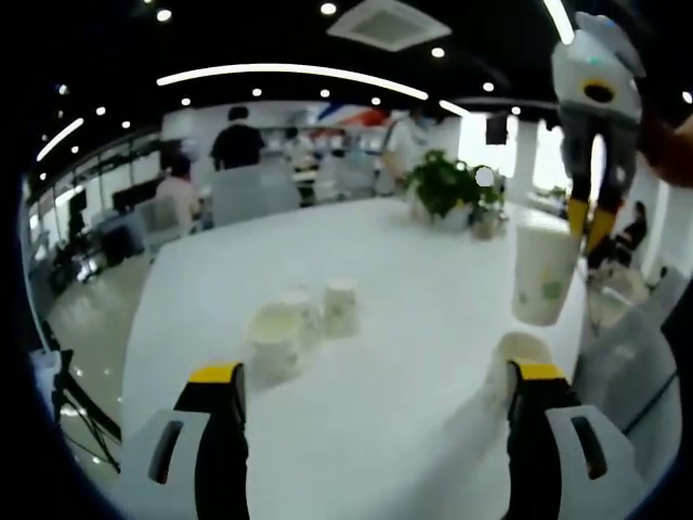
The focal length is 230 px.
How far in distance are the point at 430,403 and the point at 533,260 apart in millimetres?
202

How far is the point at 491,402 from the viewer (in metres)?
0.223

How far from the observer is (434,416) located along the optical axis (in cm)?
22.3

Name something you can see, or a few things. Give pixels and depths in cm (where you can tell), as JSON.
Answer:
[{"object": "potted plant", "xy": [448, 184], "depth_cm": 71.5}, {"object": "tripod", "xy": [95, 414]}]

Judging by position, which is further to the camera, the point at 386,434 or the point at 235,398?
the point at 386,434

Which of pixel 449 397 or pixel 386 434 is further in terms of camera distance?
pixel 449 397

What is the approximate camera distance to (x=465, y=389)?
0.836 ft

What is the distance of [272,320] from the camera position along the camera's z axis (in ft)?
0.864

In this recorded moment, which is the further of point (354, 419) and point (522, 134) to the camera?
point (522, 134)

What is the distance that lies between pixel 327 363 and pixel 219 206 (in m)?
0.955

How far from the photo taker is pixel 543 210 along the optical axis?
2.436 meters

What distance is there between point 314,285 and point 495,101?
16.725ft

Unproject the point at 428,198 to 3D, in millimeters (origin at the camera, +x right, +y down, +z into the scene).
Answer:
(219, -251, 817)

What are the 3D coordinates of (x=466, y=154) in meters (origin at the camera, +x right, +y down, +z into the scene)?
(2.440, -2.827, 4.980)

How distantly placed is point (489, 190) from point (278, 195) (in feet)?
3.133

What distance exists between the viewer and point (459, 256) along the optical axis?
2.073ft

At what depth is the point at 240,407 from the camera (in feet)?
0.250

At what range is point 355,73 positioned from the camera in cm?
285.3
